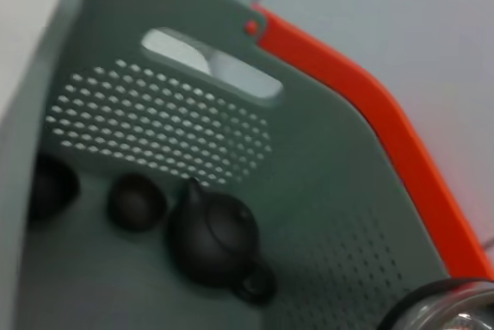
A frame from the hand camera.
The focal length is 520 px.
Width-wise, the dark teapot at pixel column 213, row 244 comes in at 90 mm.
